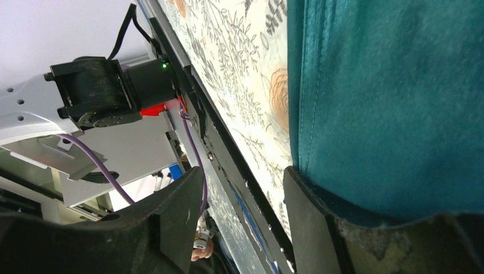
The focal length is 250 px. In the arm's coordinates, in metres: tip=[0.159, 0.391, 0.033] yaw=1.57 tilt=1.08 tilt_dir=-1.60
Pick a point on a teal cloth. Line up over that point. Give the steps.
Teal cloth: at (385, 68)
Spot straight below the gripper: (280, 153)
Error right in the picture: about 0.037 m
Error up in the picture: about 0.081 m
Picture right, in the arm's axes = (cos(yaw), sin(yaw)) = (cos(1.57), sin(1.57)) = (0.001, 1.000)
Picture up, in the arm's axes = (-sin(yaw), cos(yaw)) = (-1.000, 0.001)
Move = error right * picture right + error up * picture up = 0.037 * (0.001, 1.000) + 0.081 * (-1.000, 0.001) = (-0.081, 0.037) m
Goal = tip + move = (0.159, 0.391) + (-0.081, 0.037) = (0.078, 0.428) m
Length of the move = sqrt((-0.081)^2 + 0.037^2) = 0.089 m
Lined up to begin with (within 0.02 m)? 0.089 >= 0.02, so no
